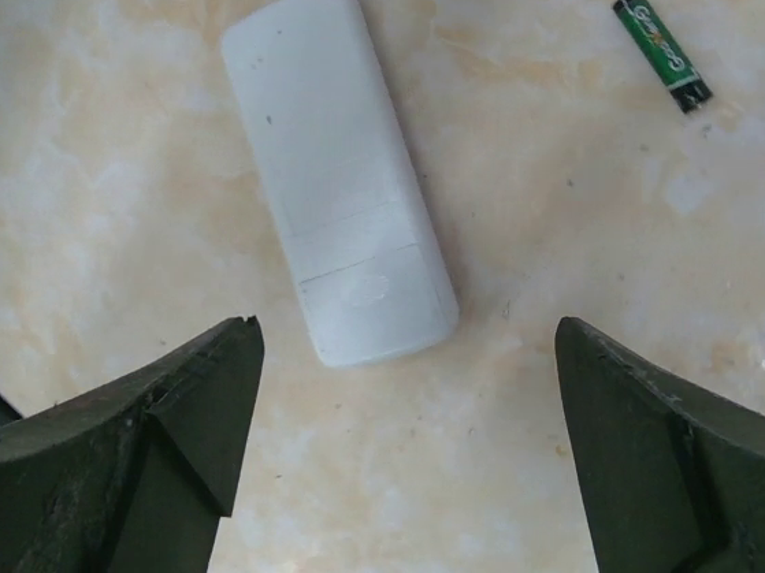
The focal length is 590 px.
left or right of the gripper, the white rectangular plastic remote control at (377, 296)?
Left.
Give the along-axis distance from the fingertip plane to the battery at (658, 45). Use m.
About 0.085 m.
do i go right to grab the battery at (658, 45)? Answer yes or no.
Yes.
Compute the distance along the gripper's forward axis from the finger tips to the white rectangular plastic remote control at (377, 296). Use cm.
About 4.0 cm.
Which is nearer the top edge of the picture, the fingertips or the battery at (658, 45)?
The battery at (658, 45).
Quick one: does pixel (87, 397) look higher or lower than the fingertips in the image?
Lower.
